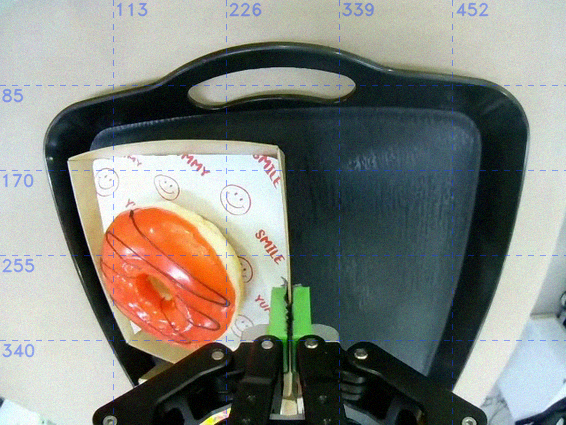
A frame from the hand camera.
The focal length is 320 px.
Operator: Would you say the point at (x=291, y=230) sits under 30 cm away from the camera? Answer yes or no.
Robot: yes
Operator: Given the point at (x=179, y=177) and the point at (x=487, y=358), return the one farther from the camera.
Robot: the point at (x=487, y=358)
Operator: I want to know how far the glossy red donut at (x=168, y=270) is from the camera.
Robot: 14.9 cm
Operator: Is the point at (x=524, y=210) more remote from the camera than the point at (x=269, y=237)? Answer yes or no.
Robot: yes
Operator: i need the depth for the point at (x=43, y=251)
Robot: 21.7 cm
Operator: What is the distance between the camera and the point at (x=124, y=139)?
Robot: 17.5 cm
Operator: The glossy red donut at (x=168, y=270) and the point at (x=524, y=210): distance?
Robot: 23.2 cm
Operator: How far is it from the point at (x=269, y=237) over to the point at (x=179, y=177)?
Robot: 5.3 cm
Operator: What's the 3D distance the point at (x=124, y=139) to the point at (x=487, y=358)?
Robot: 35.4 cm
